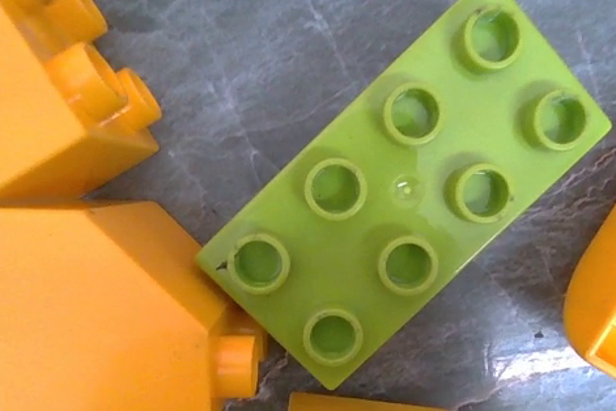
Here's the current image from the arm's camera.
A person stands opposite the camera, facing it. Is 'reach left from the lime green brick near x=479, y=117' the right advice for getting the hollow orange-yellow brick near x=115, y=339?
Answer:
no
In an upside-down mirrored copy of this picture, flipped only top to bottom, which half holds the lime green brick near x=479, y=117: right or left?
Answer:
right
